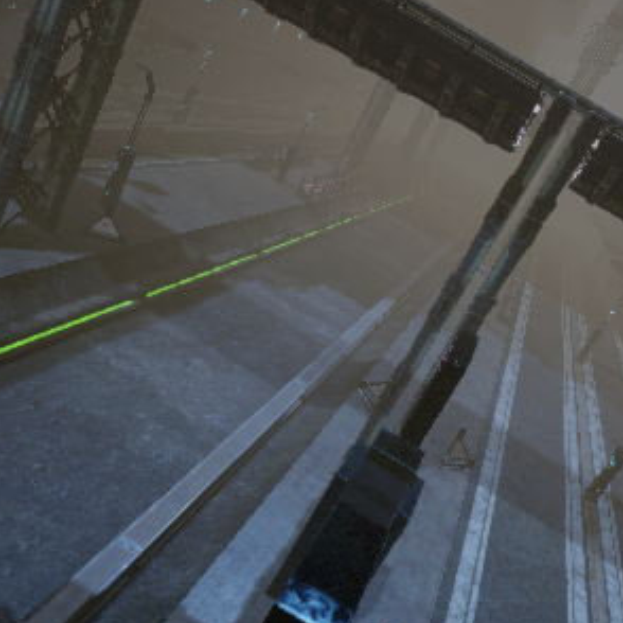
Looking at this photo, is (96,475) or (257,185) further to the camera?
(257,185)

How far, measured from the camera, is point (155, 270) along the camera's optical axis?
28264 millimetres

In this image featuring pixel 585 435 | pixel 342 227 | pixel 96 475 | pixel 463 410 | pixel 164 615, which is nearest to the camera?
pixel 164 615

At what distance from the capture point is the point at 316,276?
36376mm

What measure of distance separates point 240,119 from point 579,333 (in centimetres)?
3153

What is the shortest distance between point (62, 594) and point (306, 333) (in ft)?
56.4

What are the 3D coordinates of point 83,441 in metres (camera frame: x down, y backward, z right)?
(3.30, -18.58, -5.53)

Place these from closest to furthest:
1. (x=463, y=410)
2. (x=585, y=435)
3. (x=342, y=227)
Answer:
(x=463, y=410), (x=585, y=435), (x=342, y=227)

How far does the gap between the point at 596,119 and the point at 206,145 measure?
32361mm

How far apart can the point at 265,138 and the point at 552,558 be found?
137ft

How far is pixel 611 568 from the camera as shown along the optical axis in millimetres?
21367

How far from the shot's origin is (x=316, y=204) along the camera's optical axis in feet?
150

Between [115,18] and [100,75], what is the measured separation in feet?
5.81

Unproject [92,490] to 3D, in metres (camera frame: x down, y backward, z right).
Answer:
(4.22, -17.25, -4.95)

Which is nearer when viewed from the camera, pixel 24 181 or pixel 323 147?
pixel 24 181

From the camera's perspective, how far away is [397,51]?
16.6 metres

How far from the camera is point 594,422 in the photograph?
3272 centimetres

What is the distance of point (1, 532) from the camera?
50.2ft

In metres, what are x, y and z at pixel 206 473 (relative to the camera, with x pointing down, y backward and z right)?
(4.15, -18.16, -2.50)

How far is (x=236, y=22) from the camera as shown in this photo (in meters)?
55.4

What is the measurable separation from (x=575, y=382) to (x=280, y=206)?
19.9m

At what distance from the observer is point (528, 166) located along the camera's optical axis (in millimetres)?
16453

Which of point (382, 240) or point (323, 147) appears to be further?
point (323, 147)
